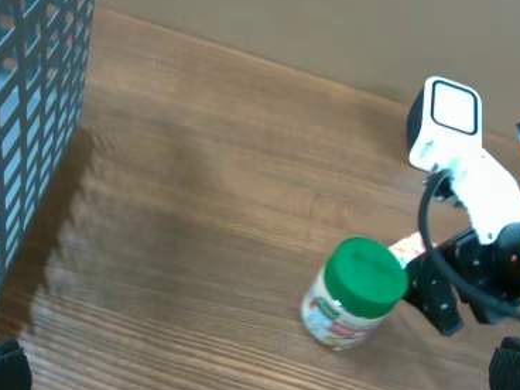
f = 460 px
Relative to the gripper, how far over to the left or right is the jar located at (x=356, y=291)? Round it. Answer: 7 centimeters to the right
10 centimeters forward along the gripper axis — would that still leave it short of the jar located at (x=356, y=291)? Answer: yep
